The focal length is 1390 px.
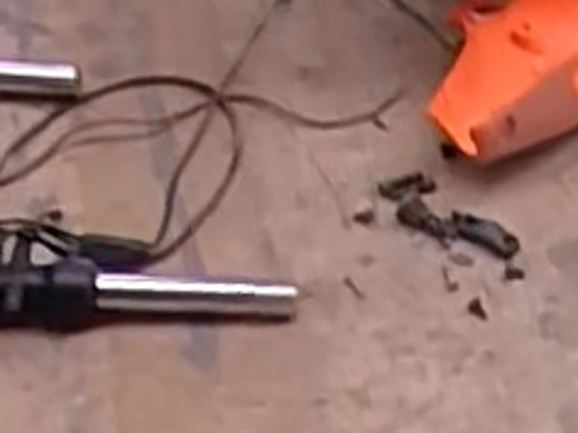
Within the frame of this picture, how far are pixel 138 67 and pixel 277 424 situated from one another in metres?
0.412

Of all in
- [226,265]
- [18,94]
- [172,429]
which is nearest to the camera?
[172,429]

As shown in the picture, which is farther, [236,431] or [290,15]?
[290,15]

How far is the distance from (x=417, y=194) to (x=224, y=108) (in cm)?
19.2

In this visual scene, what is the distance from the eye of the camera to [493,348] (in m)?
0.989

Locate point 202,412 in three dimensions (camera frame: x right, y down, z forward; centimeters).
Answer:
(-5.9, 13.4, 95.5)

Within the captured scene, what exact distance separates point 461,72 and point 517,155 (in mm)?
83

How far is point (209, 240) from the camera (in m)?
1.081

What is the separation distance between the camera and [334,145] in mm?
1140

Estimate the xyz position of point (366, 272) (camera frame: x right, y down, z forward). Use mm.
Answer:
(58, 42, 1044)

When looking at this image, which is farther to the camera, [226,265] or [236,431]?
[226,265]

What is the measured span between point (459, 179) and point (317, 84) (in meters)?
0.181

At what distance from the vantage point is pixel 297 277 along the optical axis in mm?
1044

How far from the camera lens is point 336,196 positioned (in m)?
1.088

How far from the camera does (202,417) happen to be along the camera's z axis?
95.2 centimetres

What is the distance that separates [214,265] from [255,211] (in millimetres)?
60

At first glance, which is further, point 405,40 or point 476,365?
point 405,40

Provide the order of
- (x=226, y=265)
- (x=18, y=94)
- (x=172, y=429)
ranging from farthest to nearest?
1. (x=18, y=94)
2. (x=226, y=265)
3. (x=172, y=429)

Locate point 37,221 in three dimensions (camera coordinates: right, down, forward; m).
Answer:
(-0.187, 0.004, 1.057)

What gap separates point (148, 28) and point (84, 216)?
234 millimetres

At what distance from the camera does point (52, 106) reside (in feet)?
3.854

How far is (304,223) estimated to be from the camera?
108.0 centimetres

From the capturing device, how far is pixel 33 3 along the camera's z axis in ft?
4.271
